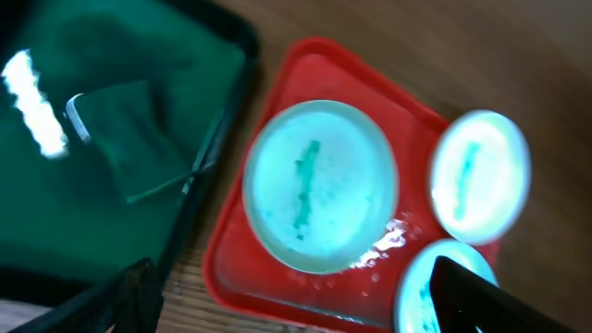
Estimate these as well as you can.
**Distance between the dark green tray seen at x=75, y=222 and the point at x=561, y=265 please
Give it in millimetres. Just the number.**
751

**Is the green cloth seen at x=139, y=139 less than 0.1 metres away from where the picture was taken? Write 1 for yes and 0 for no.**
0

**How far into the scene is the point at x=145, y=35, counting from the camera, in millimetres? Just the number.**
268

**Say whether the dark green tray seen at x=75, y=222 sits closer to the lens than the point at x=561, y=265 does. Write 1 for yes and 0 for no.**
1

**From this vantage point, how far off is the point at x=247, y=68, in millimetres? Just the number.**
304

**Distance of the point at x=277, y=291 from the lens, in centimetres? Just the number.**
31.7

